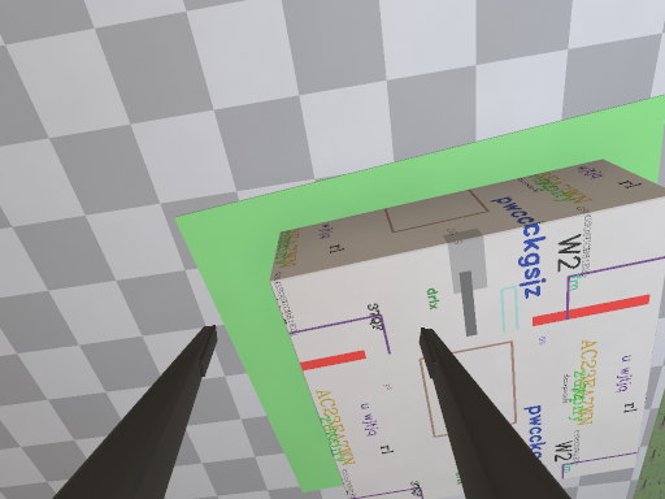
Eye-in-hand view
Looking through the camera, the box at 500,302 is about 23.3cm away.
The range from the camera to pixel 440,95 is 24.3cm.
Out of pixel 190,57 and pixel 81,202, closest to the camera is pixel 190,57.
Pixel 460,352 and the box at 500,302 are 4.0cm apart.
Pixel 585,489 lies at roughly 42.0cm from the camera.
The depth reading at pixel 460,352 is 25.0cm.
